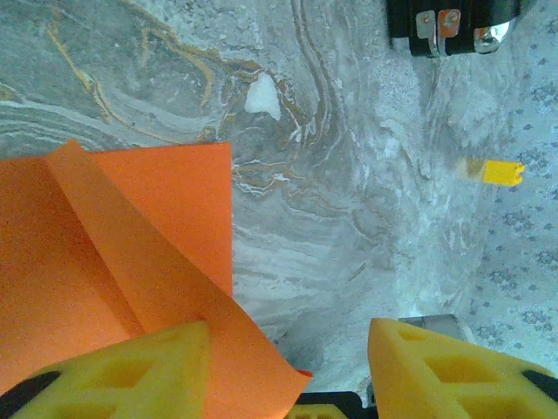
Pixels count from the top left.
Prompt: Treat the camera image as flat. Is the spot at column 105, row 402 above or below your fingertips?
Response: below

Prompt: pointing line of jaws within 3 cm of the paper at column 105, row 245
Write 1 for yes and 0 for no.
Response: 0

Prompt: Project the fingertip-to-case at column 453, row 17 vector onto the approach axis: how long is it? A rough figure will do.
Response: 14 cm

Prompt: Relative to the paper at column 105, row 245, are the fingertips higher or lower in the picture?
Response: lower

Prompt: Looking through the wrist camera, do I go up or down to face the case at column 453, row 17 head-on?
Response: up

